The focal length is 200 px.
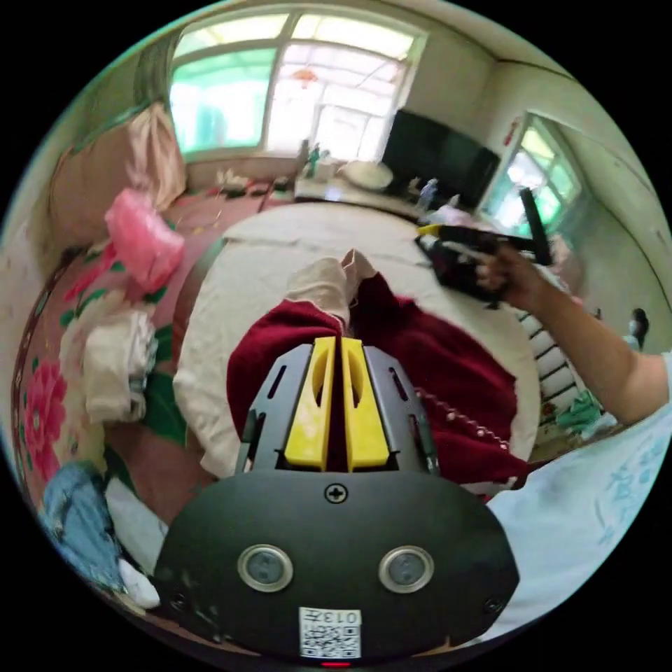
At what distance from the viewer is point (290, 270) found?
22.16 inches

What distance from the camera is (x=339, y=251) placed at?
696mm

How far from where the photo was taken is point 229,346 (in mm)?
373

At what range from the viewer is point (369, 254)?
731 mm

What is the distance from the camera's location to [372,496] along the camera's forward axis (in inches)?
1.75

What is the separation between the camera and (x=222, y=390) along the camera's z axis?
1.063 feet

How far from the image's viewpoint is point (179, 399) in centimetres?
29.6
